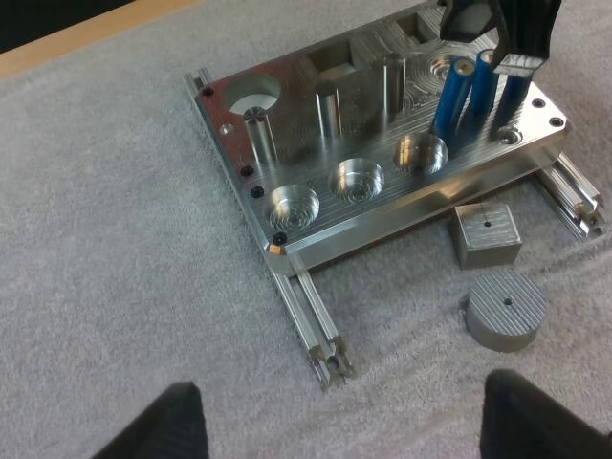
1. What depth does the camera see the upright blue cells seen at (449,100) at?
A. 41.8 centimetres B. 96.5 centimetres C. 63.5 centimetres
A
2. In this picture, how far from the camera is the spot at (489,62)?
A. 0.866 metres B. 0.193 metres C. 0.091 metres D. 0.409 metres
D
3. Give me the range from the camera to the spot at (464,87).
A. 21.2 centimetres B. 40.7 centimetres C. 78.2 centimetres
B
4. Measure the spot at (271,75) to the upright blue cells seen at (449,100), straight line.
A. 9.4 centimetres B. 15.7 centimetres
B
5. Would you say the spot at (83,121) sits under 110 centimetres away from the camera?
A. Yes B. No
A
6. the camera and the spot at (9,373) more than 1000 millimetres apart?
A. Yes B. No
B
